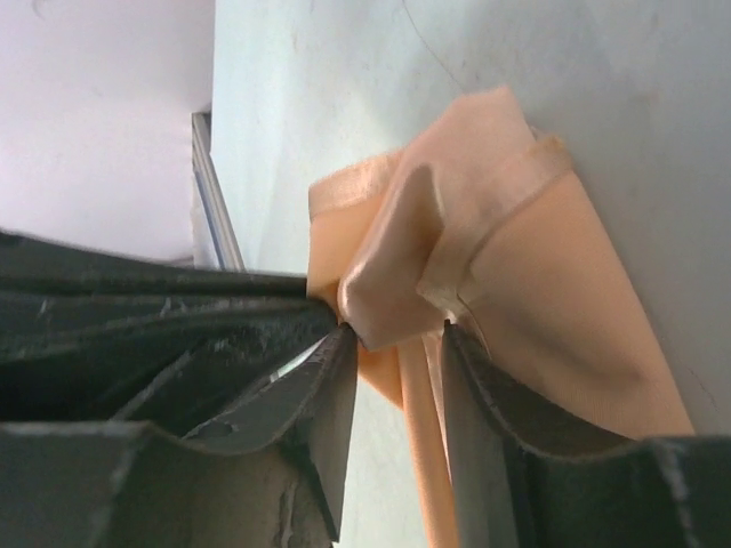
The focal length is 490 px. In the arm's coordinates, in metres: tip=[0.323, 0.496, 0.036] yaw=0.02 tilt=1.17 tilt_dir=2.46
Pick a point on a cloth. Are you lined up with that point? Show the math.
Cloth: pixel (458, 236)
Where the gripper would land if lowered straight down: (398, 329)
Gap right in the image ≈ 0.040 m
Gap up in the image ≈ 0.035 m
Image right, in the arm's axes = (cos(yaw), sin(yaw)) = (cos(0.02), sin(0.02)) = (1.000, 0.020)
Image up, in the arm's axes = (-sin(yaw), cos(yaw)) = (-0.020, 1.000)
Move = gap right × image right + gap up × image up = 0.040 × (1.000, 0.020) + 0.035 × (-0.020, 1.000) = (0.039, 0.036) m
Goal = tip + move = (0.323, 0.496) + (0.039, 0.036) = (0.362, 0.532) m
Length of the move = √(0.039² + 0.036²) = 0.053 m
Lined up (within 0.02 m)? 0.053 ≥ 0.02, so no
